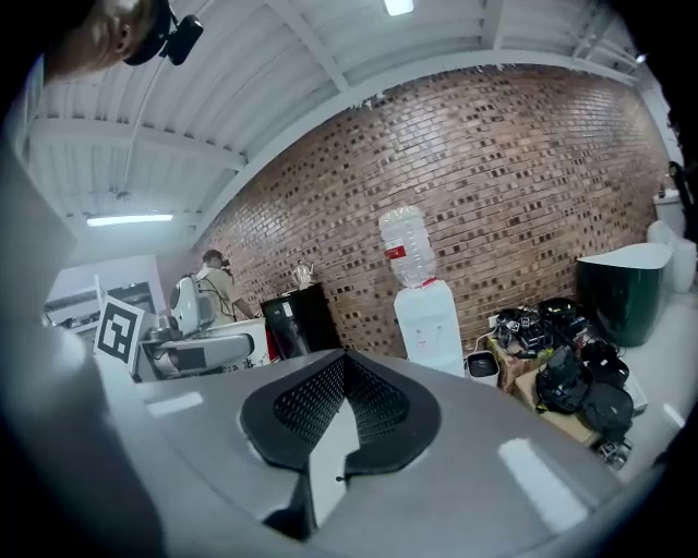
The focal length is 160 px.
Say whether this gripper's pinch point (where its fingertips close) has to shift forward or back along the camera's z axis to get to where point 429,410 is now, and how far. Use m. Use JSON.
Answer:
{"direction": "back", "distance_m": 0.061}

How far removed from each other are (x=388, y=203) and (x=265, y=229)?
50.43 inches

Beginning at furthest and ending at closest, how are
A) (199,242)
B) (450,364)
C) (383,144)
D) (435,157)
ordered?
1. (199,242)
2. (383,144)
3. (435,157)
4. (450,364)

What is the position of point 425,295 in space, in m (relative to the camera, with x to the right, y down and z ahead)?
(0.377, 0.096, 0.764)

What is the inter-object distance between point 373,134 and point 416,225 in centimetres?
92.1

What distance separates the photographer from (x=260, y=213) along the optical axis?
63.68 inches

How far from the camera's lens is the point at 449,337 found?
748 millimetres

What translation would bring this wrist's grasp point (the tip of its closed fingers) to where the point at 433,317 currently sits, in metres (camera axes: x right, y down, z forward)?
(0.430, 0.154, 0.655)

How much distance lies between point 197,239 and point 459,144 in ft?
12.686

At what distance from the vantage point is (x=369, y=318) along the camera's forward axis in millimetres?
1351

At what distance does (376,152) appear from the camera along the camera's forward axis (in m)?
1.081

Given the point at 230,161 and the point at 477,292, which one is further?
the point at 230,161

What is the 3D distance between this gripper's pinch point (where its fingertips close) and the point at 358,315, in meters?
1.310

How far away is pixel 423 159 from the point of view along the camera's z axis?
0.973 metres

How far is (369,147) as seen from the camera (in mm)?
1095

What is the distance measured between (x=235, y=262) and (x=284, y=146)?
5.020 feet

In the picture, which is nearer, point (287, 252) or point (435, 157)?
point (435, 157)

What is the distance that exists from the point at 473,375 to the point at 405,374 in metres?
1.262

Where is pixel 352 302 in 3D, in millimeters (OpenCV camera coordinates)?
(31, 220, 1381)

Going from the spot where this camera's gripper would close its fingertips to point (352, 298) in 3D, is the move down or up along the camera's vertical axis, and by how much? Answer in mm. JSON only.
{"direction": "down", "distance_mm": 129}

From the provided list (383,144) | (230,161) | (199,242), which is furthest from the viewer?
(199,242)

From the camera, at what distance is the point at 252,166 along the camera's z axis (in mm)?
1572

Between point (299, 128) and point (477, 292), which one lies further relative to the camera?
point (299, 128)

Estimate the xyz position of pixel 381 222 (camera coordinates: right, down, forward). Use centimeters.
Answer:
(17.4, -29.2, 86.4)

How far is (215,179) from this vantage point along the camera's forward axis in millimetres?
1775

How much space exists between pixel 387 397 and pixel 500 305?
140.3cm

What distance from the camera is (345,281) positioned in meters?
1.373
